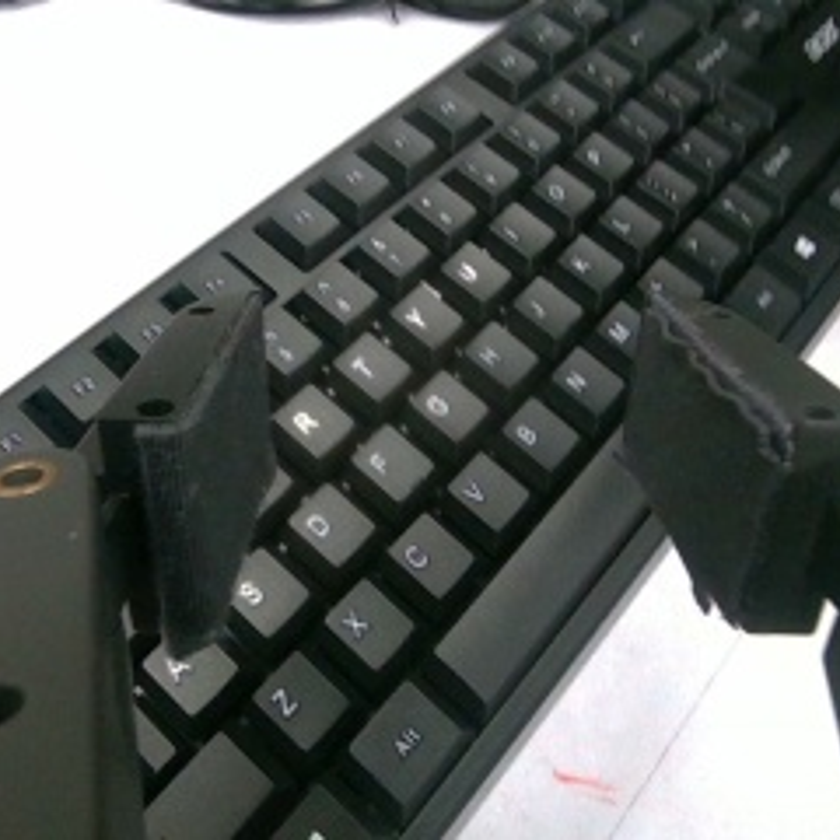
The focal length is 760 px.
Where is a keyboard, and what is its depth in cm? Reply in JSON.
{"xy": [607, 166], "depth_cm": 20.7}
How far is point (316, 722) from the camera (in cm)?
13.9
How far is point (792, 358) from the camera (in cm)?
9.2
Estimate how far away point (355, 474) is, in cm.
16.1
